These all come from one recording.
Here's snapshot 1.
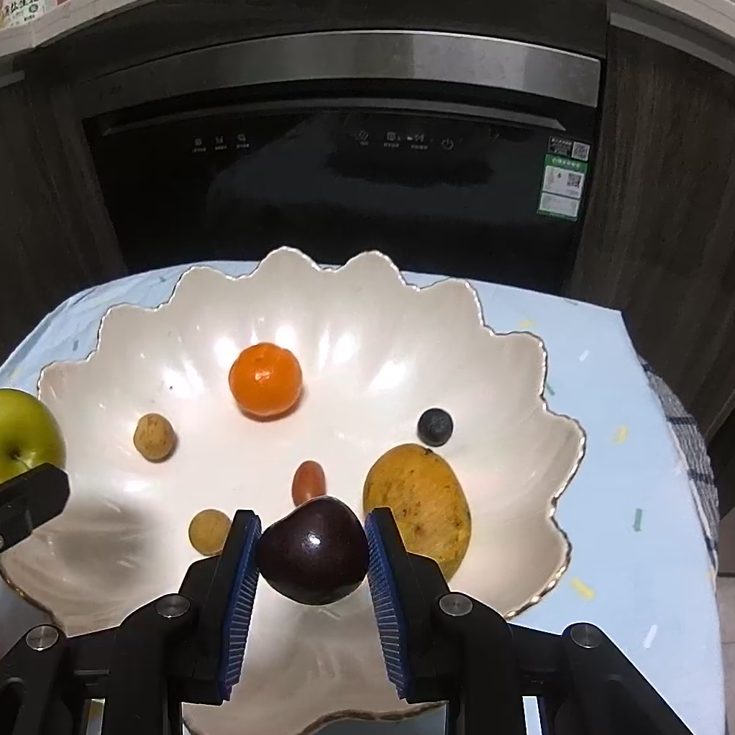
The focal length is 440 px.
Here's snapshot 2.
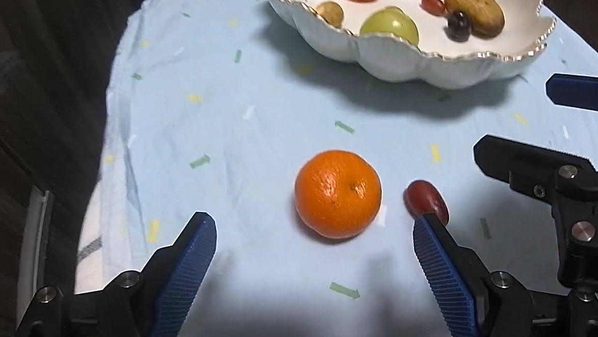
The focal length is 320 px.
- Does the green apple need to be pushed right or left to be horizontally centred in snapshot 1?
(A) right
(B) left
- (A) right
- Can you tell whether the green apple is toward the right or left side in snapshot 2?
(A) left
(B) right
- (B) right
